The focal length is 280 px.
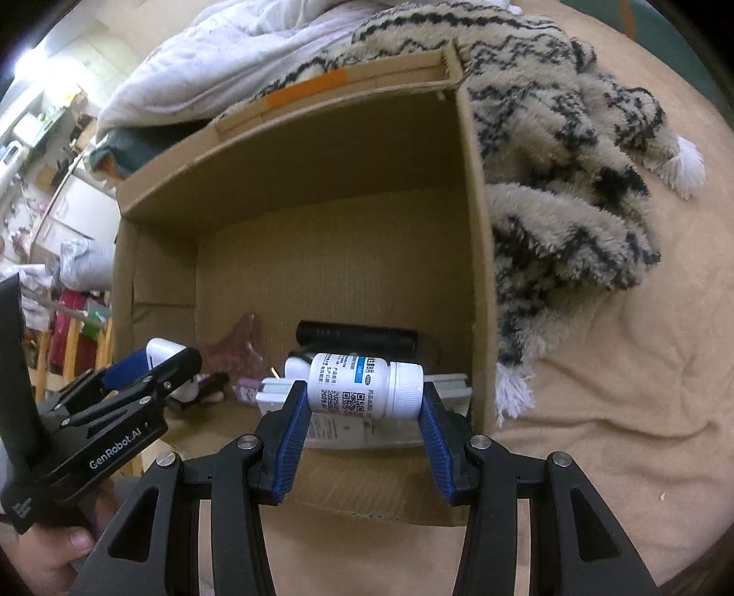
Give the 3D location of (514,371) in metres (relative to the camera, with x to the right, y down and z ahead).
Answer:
(0.098, 0.035, 0.164)

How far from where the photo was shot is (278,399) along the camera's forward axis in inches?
5.87

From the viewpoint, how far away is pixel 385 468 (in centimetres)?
14.0

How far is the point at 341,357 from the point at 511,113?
0.659 feet

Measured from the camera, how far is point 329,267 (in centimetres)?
21.5

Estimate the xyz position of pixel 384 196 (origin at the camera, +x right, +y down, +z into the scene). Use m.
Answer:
(0.014, -0.092, 0.199)

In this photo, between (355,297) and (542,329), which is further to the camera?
(355,297)

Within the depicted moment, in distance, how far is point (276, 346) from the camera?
0.759ft

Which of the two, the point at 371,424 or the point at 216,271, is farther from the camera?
the point at 216,271

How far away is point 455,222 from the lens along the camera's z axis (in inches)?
7.17

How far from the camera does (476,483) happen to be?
0.063m

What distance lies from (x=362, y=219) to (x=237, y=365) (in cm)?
17.3

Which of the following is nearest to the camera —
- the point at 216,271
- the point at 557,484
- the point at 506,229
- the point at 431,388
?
the point at 557,484

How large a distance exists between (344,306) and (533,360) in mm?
141

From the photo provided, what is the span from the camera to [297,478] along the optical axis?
0.428 feet

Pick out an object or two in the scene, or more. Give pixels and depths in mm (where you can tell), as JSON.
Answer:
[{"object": "tan bed", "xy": [619, 412]}, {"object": "white pill bottle", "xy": [362, 385], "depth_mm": 107}, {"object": "striped fluffy blanket", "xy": [573, 183], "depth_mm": 135}]

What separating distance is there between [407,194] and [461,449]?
0.177 meters

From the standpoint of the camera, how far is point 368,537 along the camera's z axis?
169 mm
